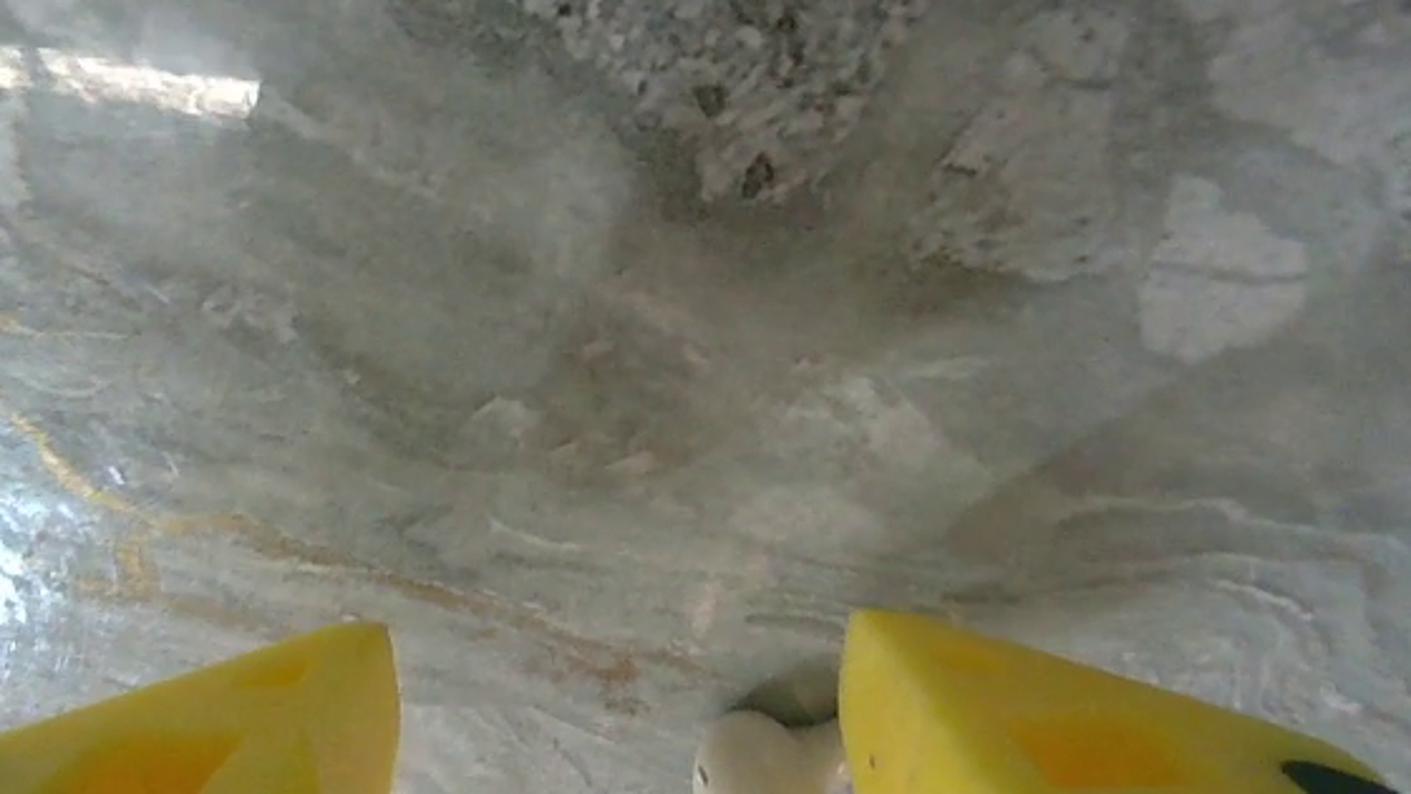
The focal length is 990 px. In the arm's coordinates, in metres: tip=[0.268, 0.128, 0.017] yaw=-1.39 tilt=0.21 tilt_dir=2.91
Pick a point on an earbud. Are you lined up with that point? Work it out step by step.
Earbud: pixel (764, 775)
Spot straight below the gripper: (623, 602)
Error right in the image: about 0.015 m
Error up in the image: about -0.018 m
Image right, in the arm's axes = (cos(yaw), sin(yaw)) = (cos(-1.39), sin(-1.39)) = (0.180, -0.984)
Image up, in the arm's axes = (-sin(yaw), cos(yaw)) = (0.984, 0.180)
Move = error right * image right + error up * image up = 0.015 * (0.180, -0.984) + (-0.018) * (0.984, 0.180) = (-0.015, -0.018) m
Goal = tip + move = (0.268, 0.128) + (-0.015, -0.018) = (0.253, 0.110) m
Distance to move = sqrt((-0.015)^2 + (-0.018)^2) = 0.023 m
Lined up (within 0.02 m)? 0.023 >= 0.02, so no
